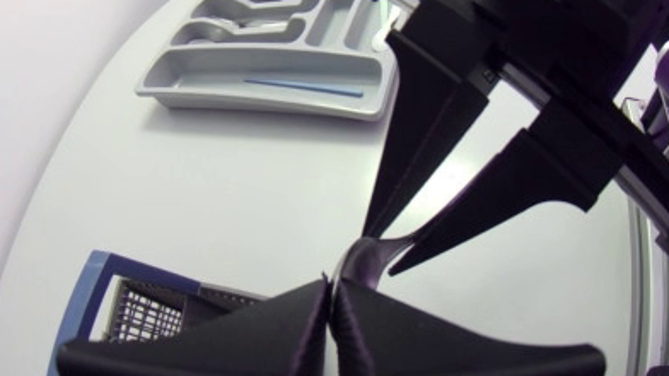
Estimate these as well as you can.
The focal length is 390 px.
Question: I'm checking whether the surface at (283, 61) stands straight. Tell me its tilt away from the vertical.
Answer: about 8 deg

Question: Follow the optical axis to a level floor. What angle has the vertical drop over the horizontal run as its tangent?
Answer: about 58 deg

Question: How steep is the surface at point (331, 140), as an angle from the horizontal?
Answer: about 0 deg

